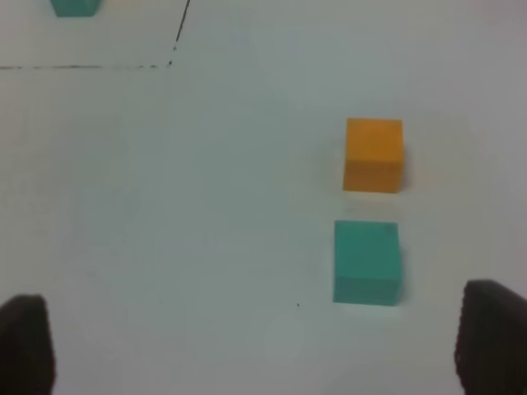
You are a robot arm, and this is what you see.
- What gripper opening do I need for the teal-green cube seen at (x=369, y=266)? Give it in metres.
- It measures about 0.040 m.
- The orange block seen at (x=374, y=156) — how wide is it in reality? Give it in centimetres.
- Close to 4.0 cm.
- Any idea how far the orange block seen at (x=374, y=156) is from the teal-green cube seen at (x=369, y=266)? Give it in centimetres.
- Best guess: 8.8 cm.
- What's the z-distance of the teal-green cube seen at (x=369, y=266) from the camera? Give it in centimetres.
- It's about 35.5 cm away.
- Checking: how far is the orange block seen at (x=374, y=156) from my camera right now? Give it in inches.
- It's 16.0 in away.
